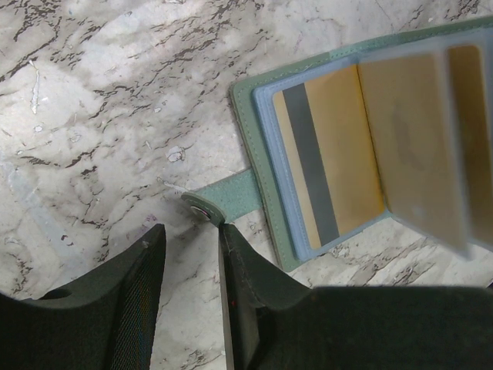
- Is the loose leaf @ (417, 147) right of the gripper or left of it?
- Right
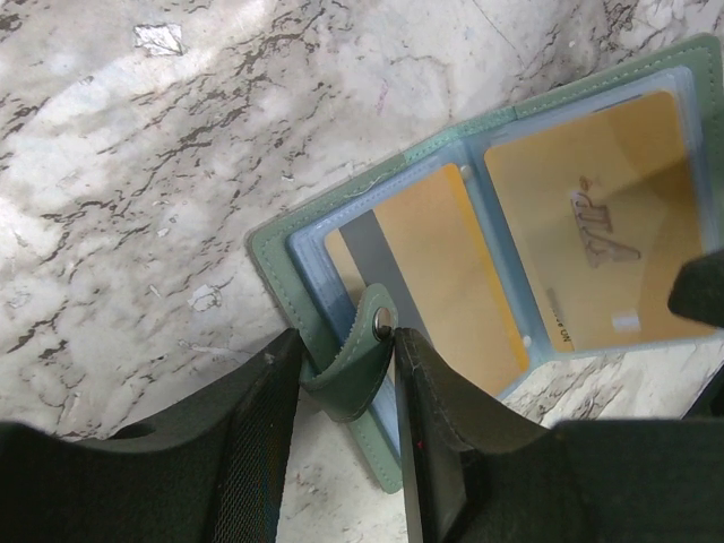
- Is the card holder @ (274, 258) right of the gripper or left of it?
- Left
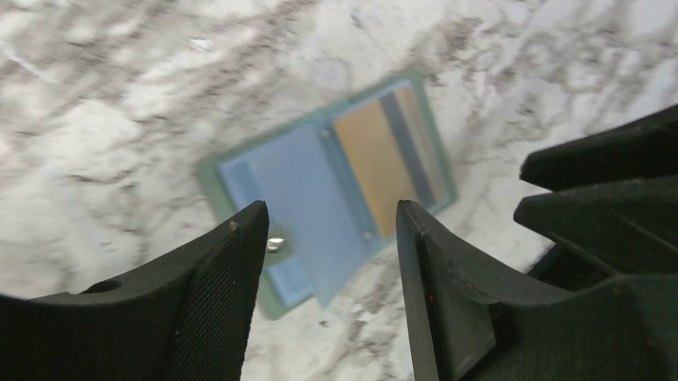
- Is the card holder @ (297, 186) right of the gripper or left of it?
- Left
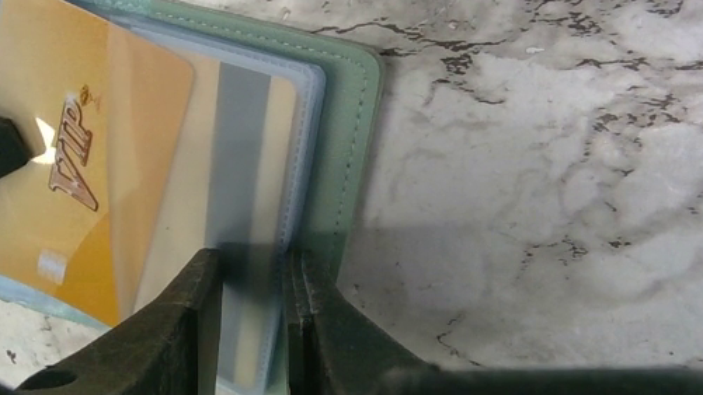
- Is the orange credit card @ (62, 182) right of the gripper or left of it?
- Left
